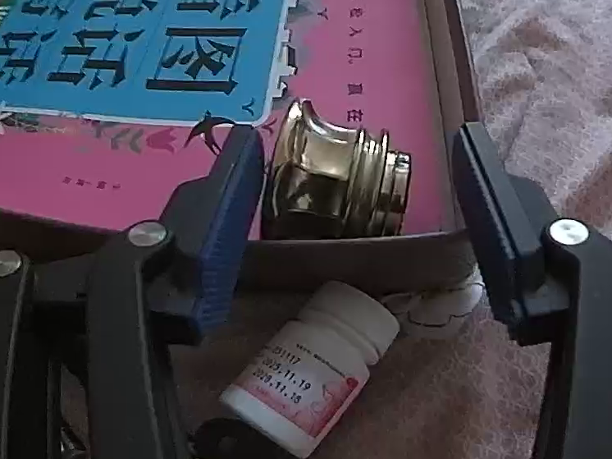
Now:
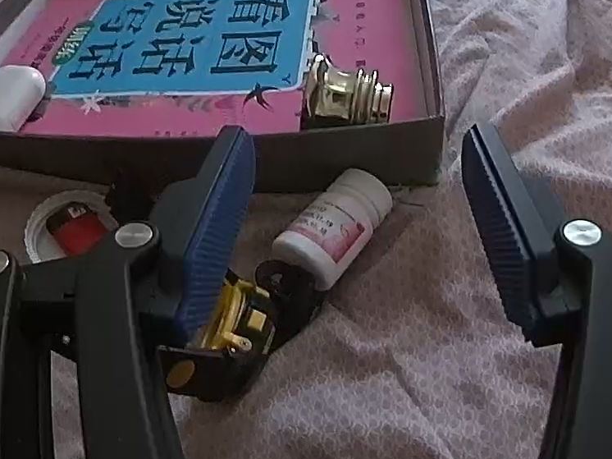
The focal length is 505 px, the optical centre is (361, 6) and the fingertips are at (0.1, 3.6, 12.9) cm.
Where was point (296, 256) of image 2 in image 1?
[253, 426]
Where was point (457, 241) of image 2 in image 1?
[491, 391]
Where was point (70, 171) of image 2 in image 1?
out of view
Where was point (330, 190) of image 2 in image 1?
[303, 318]
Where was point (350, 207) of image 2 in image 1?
[335, 352]
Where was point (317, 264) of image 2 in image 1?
[284, 441]
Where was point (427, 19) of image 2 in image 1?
[457, 27]
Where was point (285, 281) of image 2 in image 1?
[239, 449]
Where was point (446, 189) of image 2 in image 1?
[484, 322]
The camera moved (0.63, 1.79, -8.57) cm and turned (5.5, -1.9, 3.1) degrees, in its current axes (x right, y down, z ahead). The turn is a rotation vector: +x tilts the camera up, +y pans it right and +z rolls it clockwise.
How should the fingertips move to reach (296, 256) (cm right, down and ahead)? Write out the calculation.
Same point in image 1: (253, 426)
Lens distortion: too large to triangulate
Depth ≈ 15.9 cm
Right of the camera ≈ -2.3 cm
Down from the camera ≈ 8.7 cm
Offset = (right, down, depth) - fingertips = (-2.3, 8.7, 15.9) - (0.1, 3.6, 12.9) = (-2.4, 5.1, 3.0) cm
Would the fingertips close on that exact spot? no
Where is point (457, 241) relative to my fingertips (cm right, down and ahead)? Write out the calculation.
Same point in image 1: (491, 391)
Lens distortion: too large to triangulate
Depth ≈ 17.4 cm
Right of the camera ≈ 3.6 cm
Down from the camera ≈ 8.9 cm
Offset = (right, down, depth) - fingertips = (3.6, 8.9, 17.4) - (0.1, 3.6, 12.9) = (3.5, 5.3, 4.5) cm
Would the fingertips close on that exact spot? no
